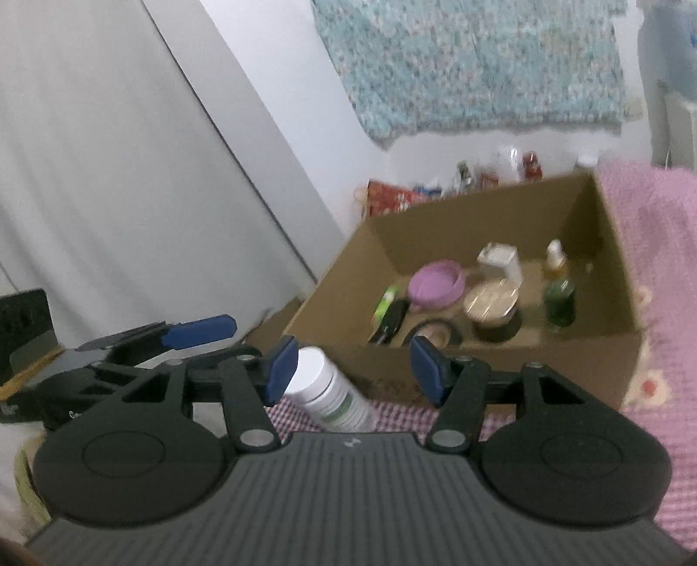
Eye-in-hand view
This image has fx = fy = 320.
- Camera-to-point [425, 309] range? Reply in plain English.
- It's 40.4 centimetres away.
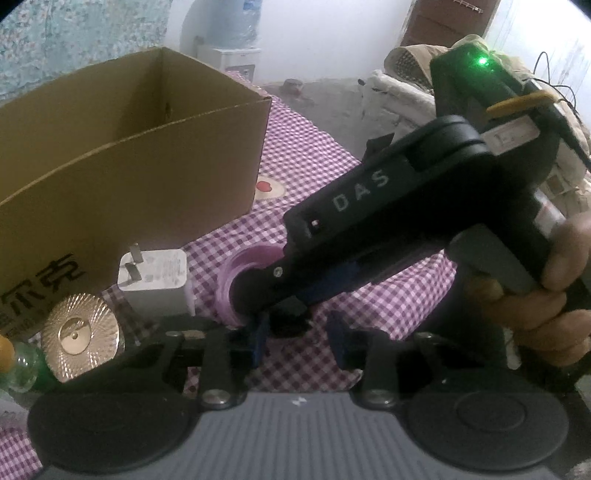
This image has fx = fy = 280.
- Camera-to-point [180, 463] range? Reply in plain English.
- It's 3.6 centimetres away.
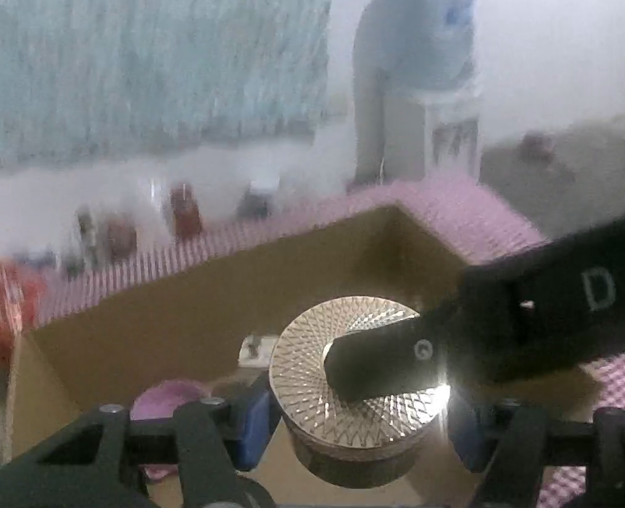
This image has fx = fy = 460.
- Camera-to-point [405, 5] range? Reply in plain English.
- It's 124.6 centimetres away.
